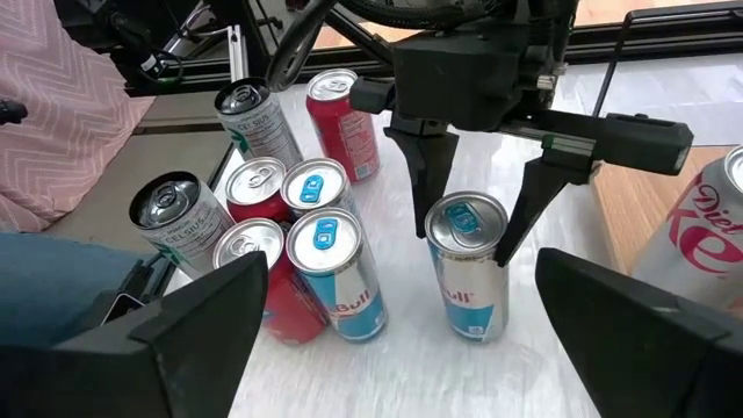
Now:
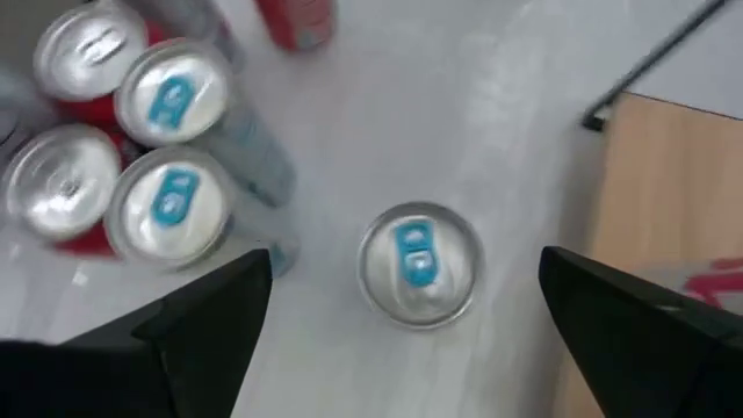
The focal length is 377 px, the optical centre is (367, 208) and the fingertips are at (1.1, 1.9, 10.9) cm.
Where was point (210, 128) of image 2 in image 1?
[335, 199]
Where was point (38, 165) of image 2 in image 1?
[233, 242]
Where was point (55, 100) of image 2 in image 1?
[236, 209]
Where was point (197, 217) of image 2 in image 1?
[340, 244]
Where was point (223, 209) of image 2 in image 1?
[356, 238]
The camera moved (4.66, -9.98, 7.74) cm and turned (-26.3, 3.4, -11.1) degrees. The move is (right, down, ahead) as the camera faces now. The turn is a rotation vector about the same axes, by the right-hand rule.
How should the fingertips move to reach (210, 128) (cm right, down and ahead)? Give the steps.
Match in image 1: (335, 199)
Lens distortion: small
With the camera's turn undone = (335, 199) rotated by (26.3, -3.4, 11.1) degrees = (328, 1)
Parallax in y = 1 - 128 = -127 px
Pixels from centre = 1 - 208 = -207 px
Depth = (focal length * move down - pixels from centre * move ahead) / parallax = (377 * (-9.98) - (-207) * 7.74) / (-127) = (-3762.46 - (-1602.18)) / (-127) = -2160.28 / (-127) = 17.0 cm
Right of the camera = (x - centre x) * depth / focal length = (210 - 367) * 17.0 / 377 = -7.1 cm
Down from the camera = (y - centre y) * depth / focal length = (128 - 208) * 17.0 / 377 = -3.6 cm
From the fingertips = (right, down, depth) - fingertips = (-7.1, -3.6, 17.0) - (1.1, 1.9, 10.9) = (-8.2, -5.5, 6.1) cm
Would the fingertips close on that exact spot? no
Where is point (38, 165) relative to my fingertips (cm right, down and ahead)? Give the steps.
Match in image 1: (233, 242)
Lens distortion: small
With the camera's turn undone = (233, 242) rotated by (26.3, -3.4, 11.1) degrees = (208, 29)
Parallax in x = 208 - 38 = 170 px
Pixels from centre = 208 - 367 = -159 px
Depth = (focal length * move right - pixels from centre * move ahead) / parallax = (377 * 4.66 - (-159) * 7.74) / 170 = (1756.82 - (-1230.66)) / 170 = 2987.48 / 170 = 17.6 cm
Right of the camera: about -15.6 cm
Down from the camera: about -2.0 cm
From the fingertips = (right, down, depth) - fingertips = (-15.6, -2.0, 17.6) - (1.1, 1.9, 10.9) = (-16.7, -3.9, 6.7) cm
Would the fingertips close on that exact spot? no
